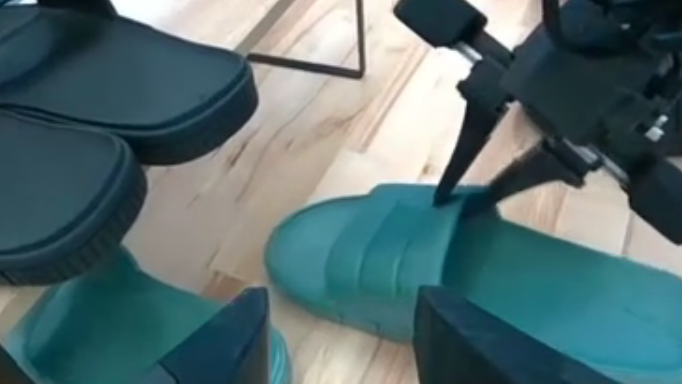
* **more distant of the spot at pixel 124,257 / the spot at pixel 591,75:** The spot at pixel 124,257.
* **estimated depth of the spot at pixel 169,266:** 44.2 cm.
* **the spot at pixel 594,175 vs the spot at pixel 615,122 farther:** The spot at pixel 594,175.
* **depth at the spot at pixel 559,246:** 39.7 cm.
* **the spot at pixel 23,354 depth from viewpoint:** 36.3 cm.
